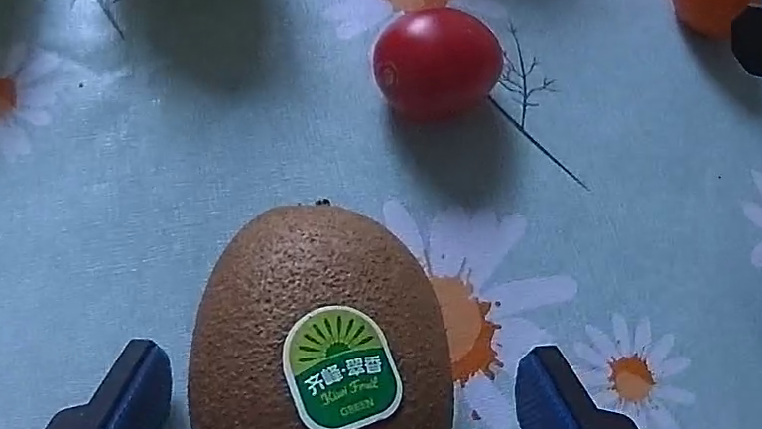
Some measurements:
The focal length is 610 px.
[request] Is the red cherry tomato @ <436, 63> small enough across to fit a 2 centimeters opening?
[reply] Nope
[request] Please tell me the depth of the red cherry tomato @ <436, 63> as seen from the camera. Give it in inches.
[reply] 5.6
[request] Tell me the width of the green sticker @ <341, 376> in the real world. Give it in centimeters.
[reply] 1.8
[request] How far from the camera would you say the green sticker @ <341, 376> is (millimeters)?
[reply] 94
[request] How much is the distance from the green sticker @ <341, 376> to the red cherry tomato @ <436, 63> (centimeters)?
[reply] 8.0
